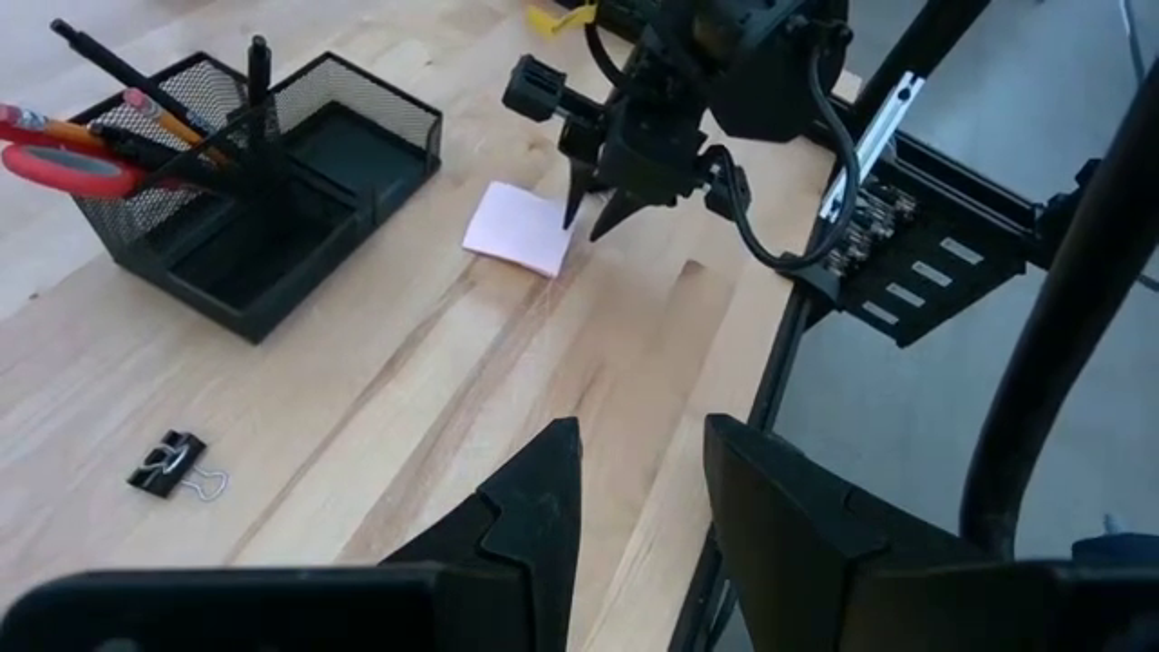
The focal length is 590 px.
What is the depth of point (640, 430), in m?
0.398
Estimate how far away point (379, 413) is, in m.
0.359
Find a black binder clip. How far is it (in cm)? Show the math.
Pixel: (171, 460)
Opposite edges: (152, 450), (208, 500)
Span in pixels = sqrt((208 - 152)^2 + (500 - 450)^2) = 75 px
Real span ≈ 4.0 cm
Depth = focal length * real span / span in pixels = 590 * 4.0 / 75 = 31.5 cm
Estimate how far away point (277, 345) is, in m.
0.364
